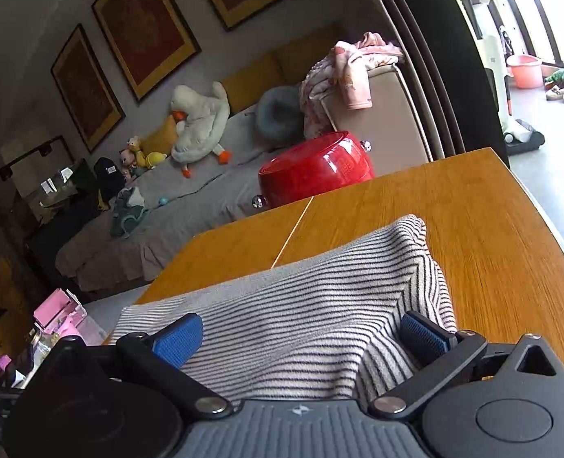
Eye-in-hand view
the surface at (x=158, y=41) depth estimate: 174 centimetres
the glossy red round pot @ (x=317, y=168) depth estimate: 60 centimetres
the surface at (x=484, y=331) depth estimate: 14 centimetres
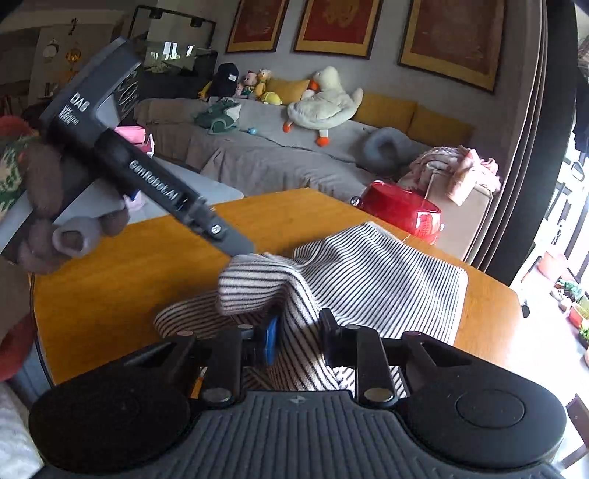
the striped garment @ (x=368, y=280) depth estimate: 28 centimetres
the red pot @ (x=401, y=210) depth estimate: 68 centimetres
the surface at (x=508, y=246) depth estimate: 117 centimetres
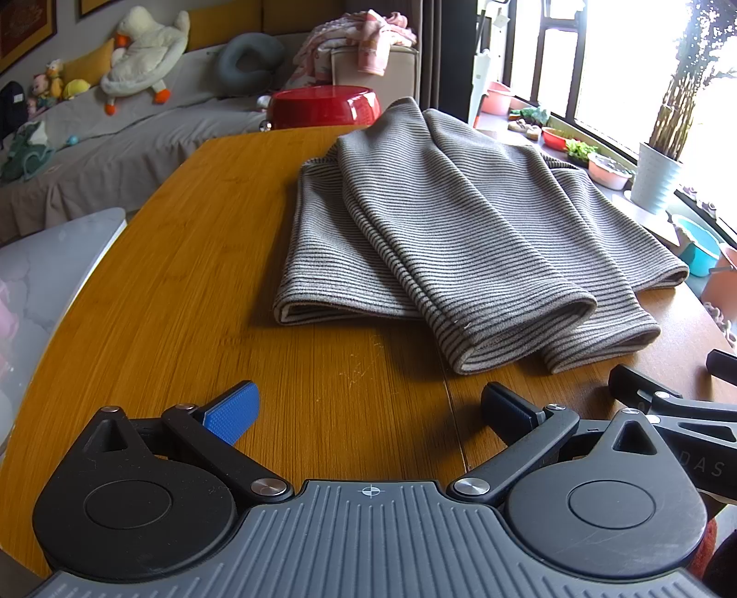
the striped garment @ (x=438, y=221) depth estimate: 25 centimetres
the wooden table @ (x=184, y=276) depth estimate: 23 centimetres
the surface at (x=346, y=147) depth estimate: 30 centimetres
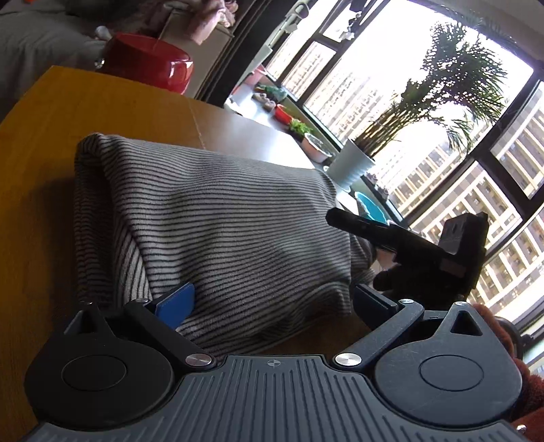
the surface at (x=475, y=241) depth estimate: 21 centimetres
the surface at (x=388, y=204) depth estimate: 216 centimetres
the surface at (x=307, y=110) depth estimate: 300 centimetres
